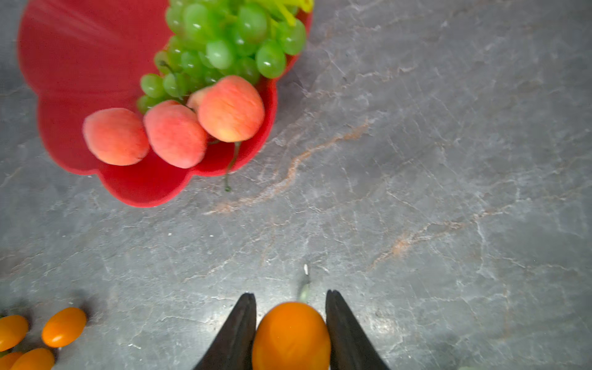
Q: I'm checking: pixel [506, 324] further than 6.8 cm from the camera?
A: Yes.
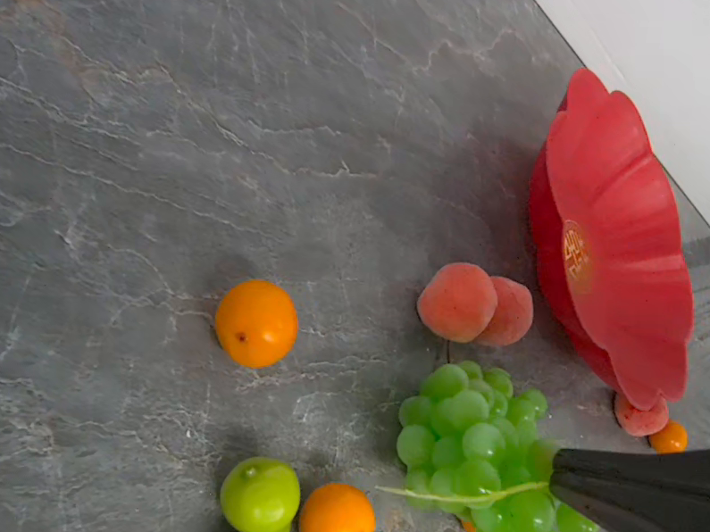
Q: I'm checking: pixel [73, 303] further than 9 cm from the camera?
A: Yes.
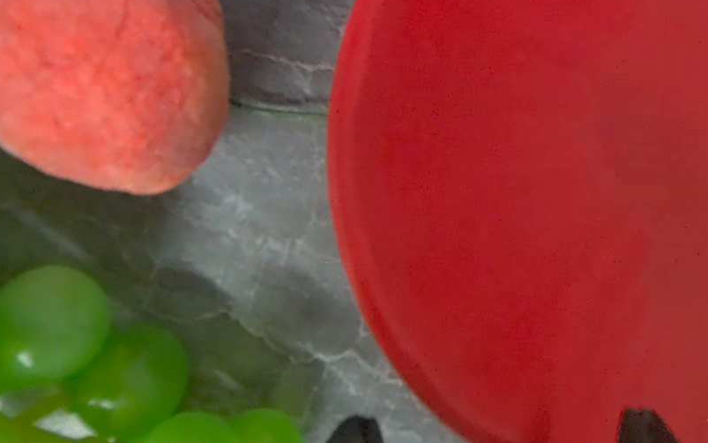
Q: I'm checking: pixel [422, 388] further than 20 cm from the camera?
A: No.
